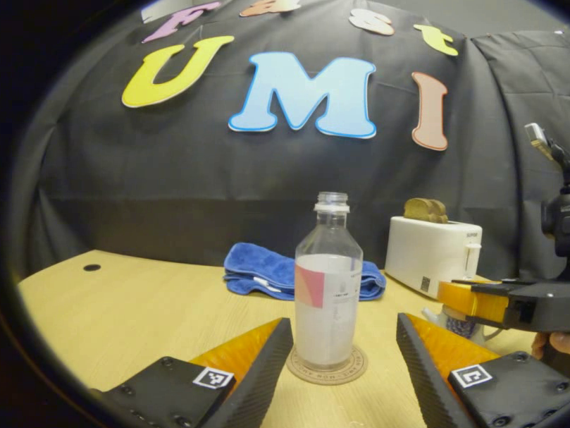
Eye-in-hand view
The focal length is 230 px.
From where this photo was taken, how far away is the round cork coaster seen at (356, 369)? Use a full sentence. The z-distance from the camera to the round cork coaster seen at (356, 369) is 0.18 meters.
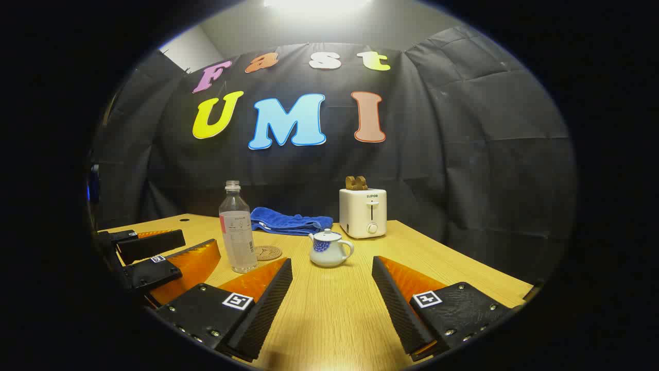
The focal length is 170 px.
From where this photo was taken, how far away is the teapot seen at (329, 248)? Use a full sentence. The z-distance from the camera to the teapot seen at (329, 248) is 0.31 meters.
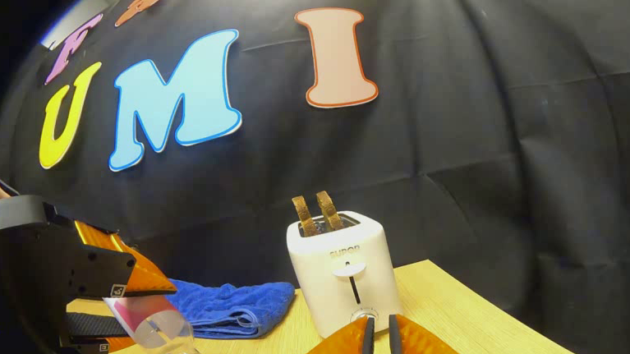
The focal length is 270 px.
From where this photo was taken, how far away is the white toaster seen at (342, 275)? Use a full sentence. The z-distance from the camera to the white toaster seen at (342, 275) is 0.27 meters.
